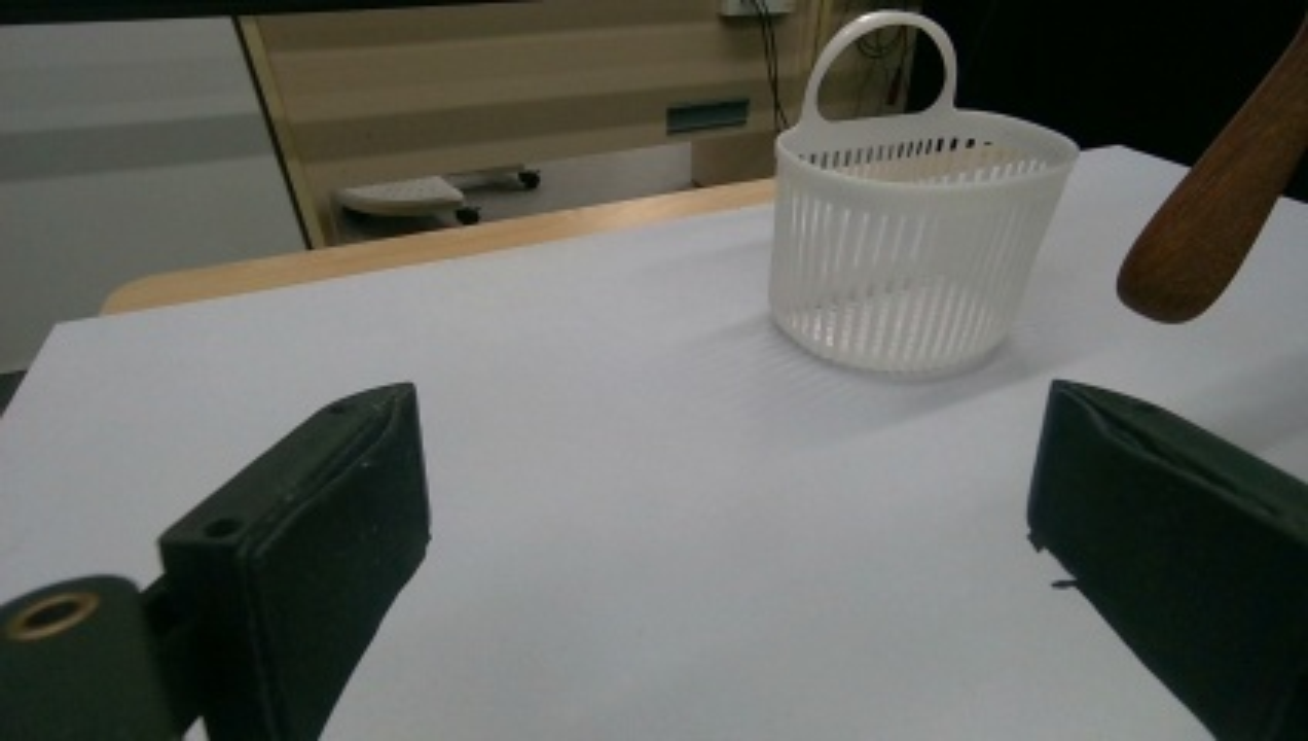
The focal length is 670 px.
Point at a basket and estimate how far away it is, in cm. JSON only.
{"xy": [920, 192], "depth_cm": 25.8}
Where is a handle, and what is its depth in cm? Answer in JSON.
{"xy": [809, 112], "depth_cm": 31.4}
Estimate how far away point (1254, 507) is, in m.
0.063
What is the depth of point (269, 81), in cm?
117.1
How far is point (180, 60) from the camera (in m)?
1.089
